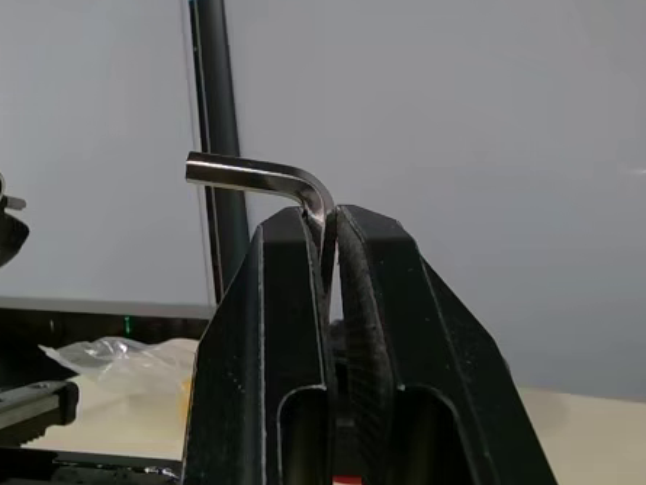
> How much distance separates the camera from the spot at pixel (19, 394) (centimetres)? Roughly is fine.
~14 cm.
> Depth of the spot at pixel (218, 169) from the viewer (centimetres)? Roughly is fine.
~11 cm.
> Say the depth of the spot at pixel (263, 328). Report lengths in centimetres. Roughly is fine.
~7 cm.
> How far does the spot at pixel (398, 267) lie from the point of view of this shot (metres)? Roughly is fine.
~0.07 m.
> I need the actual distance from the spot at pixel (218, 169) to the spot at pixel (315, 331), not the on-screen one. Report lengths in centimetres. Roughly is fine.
~5 cm.
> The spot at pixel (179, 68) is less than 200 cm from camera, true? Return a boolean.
True
